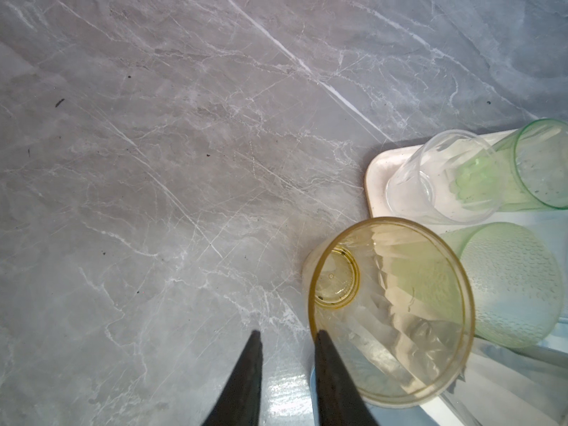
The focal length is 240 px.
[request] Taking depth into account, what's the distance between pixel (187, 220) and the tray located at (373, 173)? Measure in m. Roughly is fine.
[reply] 0.21
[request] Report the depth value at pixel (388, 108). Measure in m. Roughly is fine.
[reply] 0.28
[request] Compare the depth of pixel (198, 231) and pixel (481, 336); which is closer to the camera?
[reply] pixel (481, 336)
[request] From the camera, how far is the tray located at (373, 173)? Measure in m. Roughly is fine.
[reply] 0.26
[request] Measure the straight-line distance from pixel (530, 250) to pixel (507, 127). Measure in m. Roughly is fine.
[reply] 0.20
